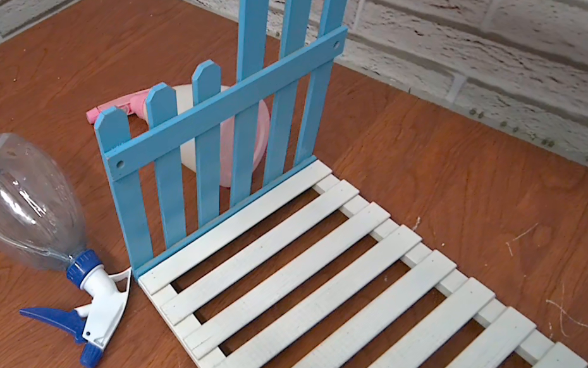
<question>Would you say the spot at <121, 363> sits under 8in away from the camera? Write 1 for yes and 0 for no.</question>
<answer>0</answer>
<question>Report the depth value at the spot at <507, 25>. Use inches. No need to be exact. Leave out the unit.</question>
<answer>21</answer>
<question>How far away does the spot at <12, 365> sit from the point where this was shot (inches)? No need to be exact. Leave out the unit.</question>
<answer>11</answer>
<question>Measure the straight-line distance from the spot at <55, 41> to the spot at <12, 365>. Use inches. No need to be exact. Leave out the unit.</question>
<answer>19</answer>
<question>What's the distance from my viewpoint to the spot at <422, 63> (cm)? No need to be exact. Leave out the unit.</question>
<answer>60</answer>
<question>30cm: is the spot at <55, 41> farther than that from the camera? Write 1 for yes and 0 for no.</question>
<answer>1</answer>
